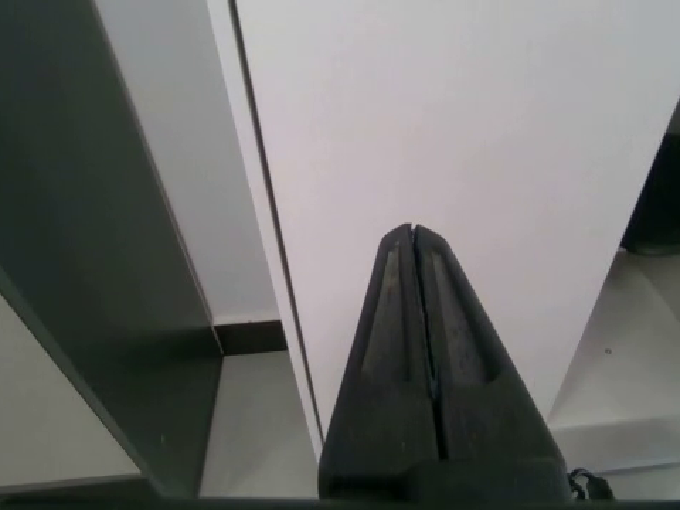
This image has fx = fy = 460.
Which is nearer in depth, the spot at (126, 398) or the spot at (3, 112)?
spot at (3, 112)
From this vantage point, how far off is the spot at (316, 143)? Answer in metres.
0.277
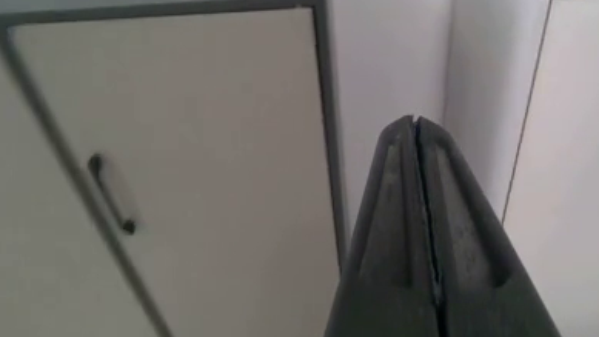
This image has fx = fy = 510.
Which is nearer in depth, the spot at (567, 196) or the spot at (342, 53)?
spot at (567, 196)
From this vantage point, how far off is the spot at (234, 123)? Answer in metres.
0.481
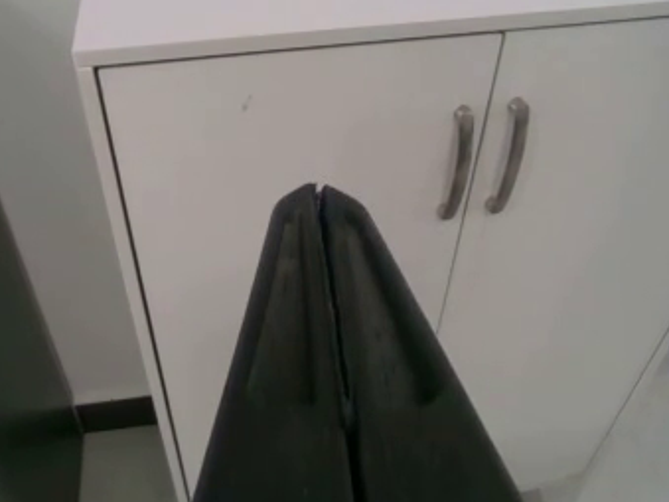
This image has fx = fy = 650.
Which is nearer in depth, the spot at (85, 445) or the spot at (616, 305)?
spot at (616, 305)
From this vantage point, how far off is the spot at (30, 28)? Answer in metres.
0.636
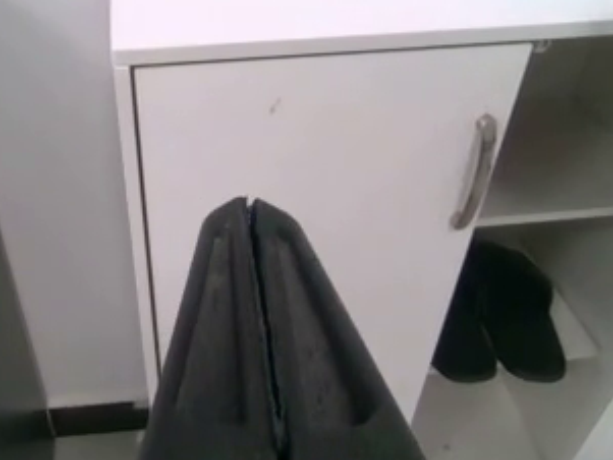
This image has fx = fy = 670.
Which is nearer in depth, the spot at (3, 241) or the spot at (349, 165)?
spot at (349, 165)
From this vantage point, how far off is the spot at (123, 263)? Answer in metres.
0.837
